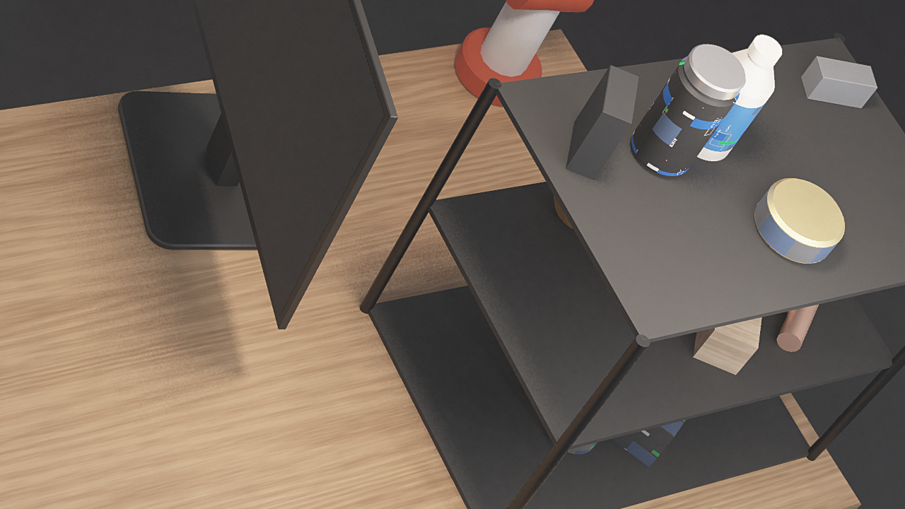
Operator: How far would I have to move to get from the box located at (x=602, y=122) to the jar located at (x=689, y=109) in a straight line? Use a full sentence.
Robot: The segment joining the box located at (x=602, y=122) and the jar located at (x=689, y=109) has a length of 0.09 m.
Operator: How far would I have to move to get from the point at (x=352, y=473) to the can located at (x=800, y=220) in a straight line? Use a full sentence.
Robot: The segment joining the point at (x=352, y=473) and the can located at (x=800, y=220) has a length of 0.53 m.
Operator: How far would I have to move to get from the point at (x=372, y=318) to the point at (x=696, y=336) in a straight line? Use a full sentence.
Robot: The segment joining the point at (x=372, y=318) and the point at (x=696, y=336) has a length of 0.36 m.
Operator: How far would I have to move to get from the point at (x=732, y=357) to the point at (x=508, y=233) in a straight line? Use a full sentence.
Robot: The segment joining the point at (x=732, y=357) and the point at (x=508, y=233) has a length of 0.27 m.
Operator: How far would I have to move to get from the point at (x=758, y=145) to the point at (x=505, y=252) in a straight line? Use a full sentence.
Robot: The segment joining the point at (x=758, y=145) and the point at (x=505, y=252) has a length of 0.28 m.
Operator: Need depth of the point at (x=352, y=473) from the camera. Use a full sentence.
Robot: The range from the camera to the point at (x=352, y=473) is 2.14 m.
